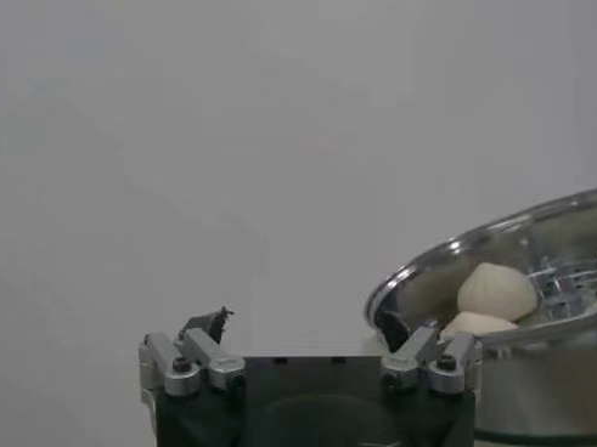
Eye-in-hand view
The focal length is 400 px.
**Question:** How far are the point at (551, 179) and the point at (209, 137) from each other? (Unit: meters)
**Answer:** 0.539

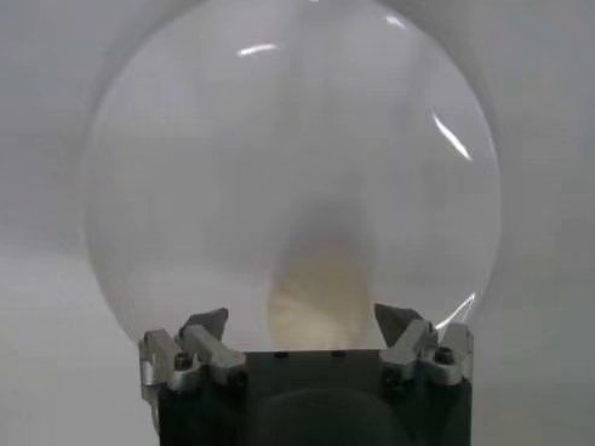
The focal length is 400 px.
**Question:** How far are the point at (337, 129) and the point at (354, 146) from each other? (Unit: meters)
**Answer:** 0.019

